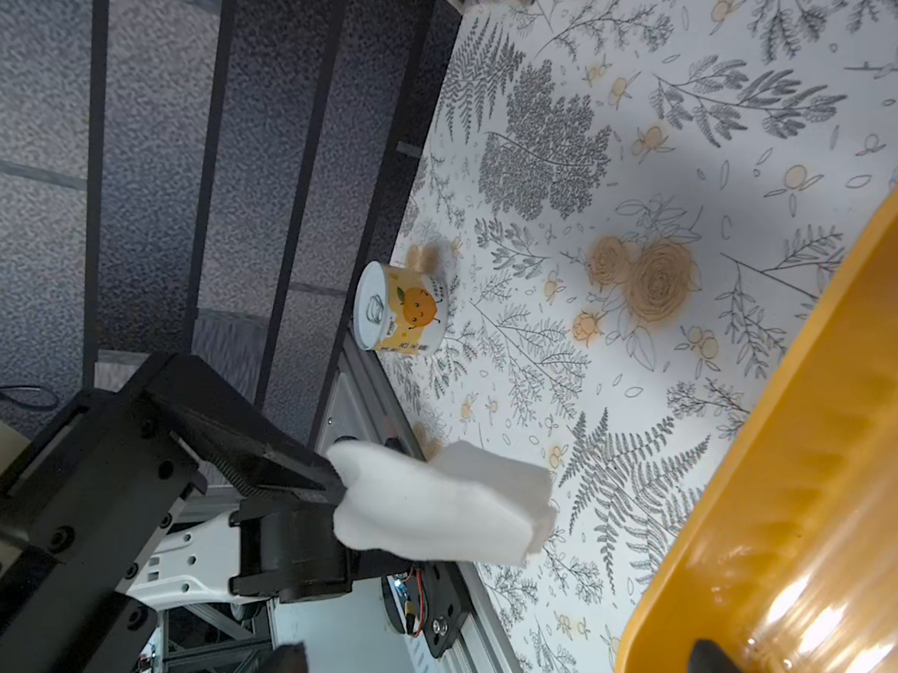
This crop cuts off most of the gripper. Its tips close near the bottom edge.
* **TCP to the small yellow-printed can @ [401, 318] along tool axis:** 14 inches.
* **the small yellow-printed can @ [401, 318] lateral position vs fingertips:** 3 inches to the left.
* **the white cloth @ [462, 506] depth:** 6 inches.
